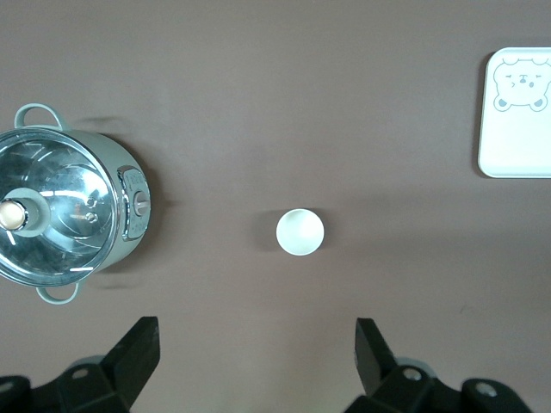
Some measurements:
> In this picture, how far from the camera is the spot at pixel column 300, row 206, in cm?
Close to 62.1 centimeters.
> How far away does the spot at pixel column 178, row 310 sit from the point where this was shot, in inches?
25.8 inches, roughly.
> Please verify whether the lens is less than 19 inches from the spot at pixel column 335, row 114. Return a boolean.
false
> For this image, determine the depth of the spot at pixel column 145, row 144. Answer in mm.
It's 612 millimeters away.
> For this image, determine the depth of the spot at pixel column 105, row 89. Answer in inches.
23.6 inches or so.
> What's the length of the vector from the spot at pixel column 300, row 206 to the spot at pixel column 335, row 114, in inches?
I'd say 7.0 inches.
